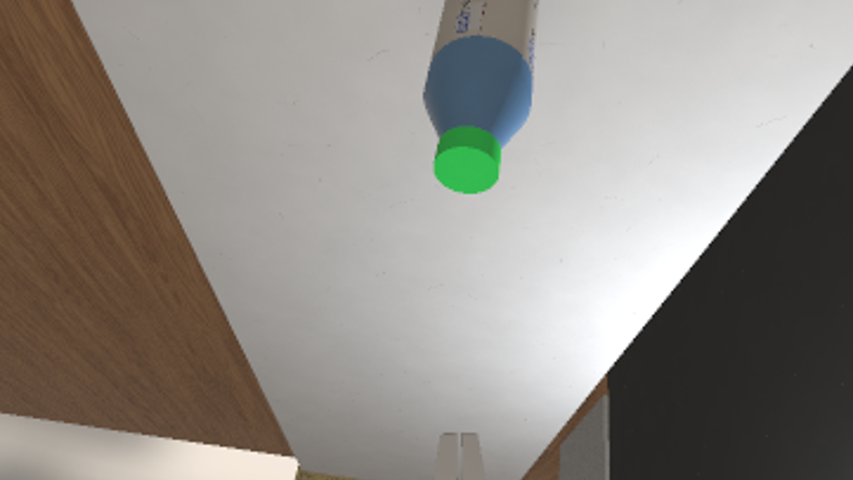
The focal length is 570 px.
How far would the fingers have to move in a straight line to touch the surface at [589, 235]?
a: 0.83 m
b: 0.44 m
b
Is the bottle positioned to the left or right of the gripper in this frame?
a: right
b: left
a
Relative to the TCP, is the surface at [381, 112] off to the right?
a: Yes
b: No
b
